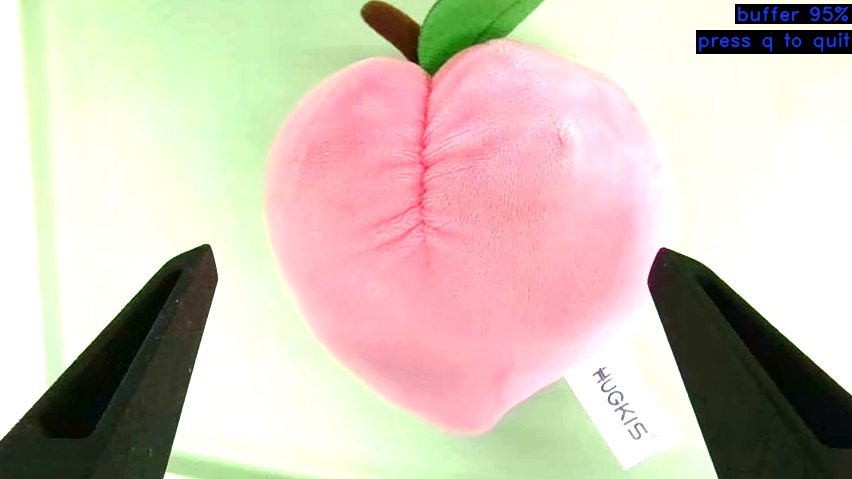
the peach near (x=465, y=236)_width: 0.112 m.
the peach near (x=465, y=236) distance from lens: 0.149 m.
